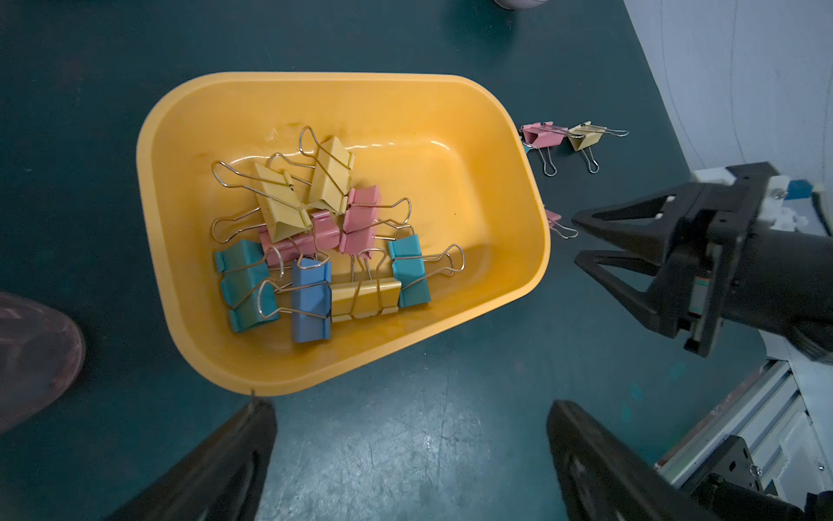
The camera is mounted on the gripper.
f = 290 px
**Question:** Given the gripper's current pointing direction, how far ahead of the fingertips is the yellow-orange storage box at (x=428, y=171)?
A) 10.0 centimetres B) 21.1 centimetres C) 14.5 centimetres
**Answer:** B

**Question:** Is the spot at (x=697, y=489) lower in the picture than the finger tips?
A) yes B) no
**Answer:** A

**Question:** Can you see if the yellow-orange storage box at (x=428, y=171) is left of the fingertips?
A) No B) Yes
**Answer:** A

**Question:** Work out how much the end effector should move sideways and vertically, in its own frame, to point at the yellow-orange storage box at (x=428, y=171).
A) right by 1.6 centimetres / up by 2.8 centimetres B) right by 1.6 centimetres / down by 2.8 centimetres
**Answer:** A

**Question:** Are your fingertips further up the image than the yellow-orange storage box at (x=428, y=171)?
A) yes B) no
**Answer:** B

